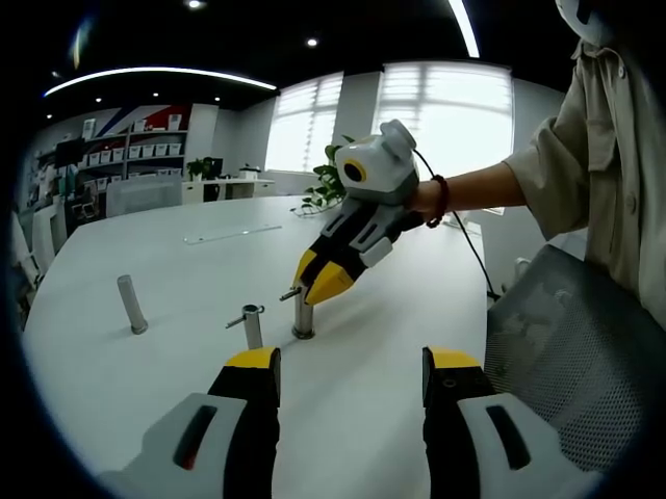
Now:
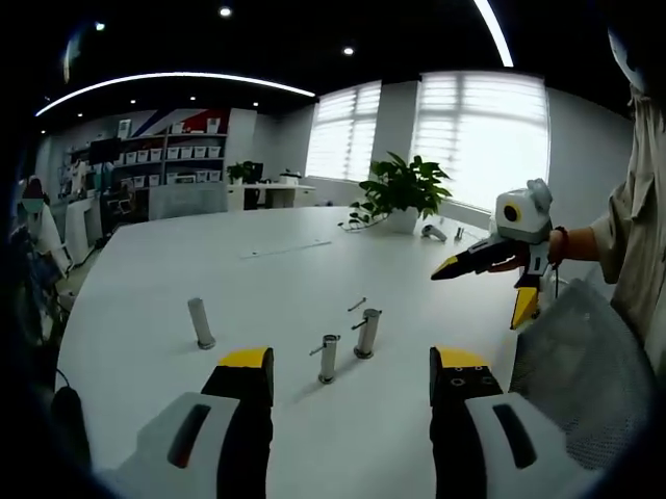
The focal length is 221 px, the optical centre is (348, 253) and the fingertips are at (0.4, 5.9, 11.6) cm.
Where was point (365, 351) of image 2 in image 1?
[304, 331]
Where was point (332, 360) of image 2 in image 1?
[258, 333]
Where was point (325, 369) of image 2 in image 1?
[252, 343]
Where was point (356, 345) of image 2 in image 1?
[294, 324]
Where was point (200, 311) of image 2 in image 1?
[130, 293]
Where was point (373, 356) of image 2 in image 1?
[314, 335]
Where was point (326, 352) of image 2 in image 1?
[248, 325]
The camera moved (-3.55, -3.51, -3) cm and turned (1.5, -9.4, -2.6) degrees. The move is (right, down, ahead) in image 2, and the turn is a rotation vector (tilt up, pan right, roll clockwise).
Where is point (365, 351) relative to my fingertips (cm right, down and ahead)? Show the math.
Match in image 1: (304, 331)
Lens distortion: too large to triangulate
Depth ≈ 25.6 cm
Right of the camera ≈ 2.2 cm
Down from the camera ≈ 12.3 cm
From the fingertips = (right, down, depth) − fingertips = (2.2, 12.3, 25.6) − (0.4, 5.9, 11.6) = (1.8, 6.4, 14.0) cm
Would closing now pinch that exact spot? no
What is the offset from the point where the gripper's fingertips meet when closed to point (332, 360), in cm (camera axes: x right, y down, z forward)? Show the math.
Match in image 1: (258, 333)
Lens distortion: too large to triangulate
Depth ≈ 20.4 cm
Right of the camera ≈ -1.6 cm
Down from the camera ≈ 10.8 cm
From the fingertips = (right, down, depth) − fingertips = (-1.6, 10.8, 20.4) − (0.4, 5.9, 11.6) = (-2.0, 4.9, 8.8) cm
Would closing now pinch that exact spot? no
